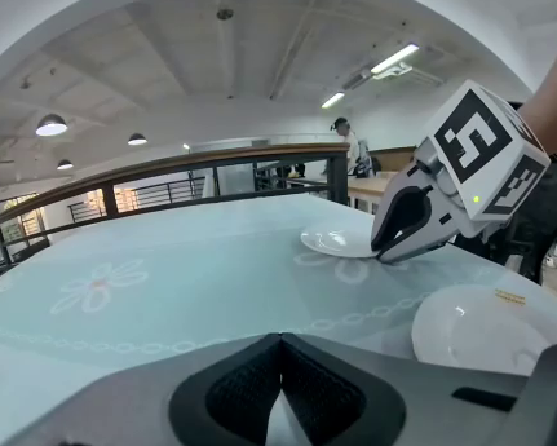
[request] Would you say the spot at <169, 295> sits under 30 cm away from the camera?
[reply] yes
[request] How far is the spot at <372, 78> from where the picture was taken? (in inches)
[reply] ~131.4 in
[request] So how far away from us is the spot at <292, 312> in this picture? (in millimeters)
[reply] ~156 mm
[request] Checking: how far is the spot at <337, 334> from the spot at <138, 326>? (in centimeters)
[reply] ~17.2 cm
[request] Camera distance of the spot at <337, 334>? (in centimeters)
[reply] ~12.7 cm
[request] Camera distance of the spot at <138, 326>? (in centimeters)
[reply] ~13.9 cm
